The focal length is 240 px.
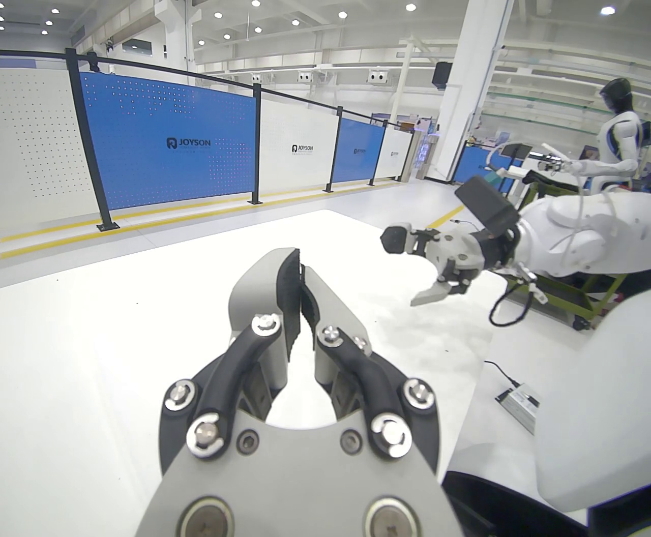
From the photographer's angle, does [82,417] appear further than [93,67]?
No

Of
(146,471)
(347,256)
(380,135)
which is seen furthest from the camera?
(380,135)

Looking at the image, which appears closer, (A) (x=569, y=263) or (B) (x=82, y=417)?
(B) (x=82, y=417)

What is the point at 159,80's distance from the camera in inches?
66.45

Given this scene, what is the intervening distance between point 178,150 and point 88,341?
86.39 inches

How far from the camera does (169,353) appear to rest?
29.5 cm

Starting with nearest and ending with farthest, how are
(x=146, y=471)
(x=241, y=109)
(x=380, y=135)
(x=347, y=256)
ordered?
(x=146, y=471) → (x=347, y=256) → (x=241, y=109) → (x=380, y=135)

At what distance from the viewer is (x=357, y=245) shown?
0.650m

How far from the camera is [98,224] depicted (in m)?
1.787

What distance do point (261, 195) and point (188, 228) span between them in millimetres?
1224

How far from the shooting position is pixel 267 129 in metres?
2.569

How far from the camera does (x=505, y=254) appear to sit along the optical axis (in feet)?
1.024

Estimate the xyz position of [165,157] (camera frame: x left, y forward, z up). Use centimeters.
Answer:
(116.5, 194.1, 93.5)

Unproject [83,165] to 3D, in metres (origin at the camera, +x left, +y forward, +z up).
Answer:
(1.539, 1.566, 0.728)

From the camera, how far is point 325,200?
326.8 cm

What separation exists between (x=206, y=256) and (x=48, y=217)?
1.898 m

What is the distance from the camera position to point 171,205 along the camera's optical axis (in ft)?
7.352

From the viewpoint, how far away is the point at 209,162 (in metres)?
2.247

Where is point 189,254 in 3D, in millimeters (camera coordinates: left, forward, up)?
(248, 508, 36)

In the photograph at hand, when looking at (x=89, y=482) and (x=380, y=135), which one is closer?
(x=89, y=482)

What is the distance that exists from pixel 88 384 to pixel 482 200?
1.532 ft

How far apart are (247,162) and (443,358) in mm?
2686

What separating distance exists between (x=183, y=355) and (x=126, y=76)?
2.178 meters
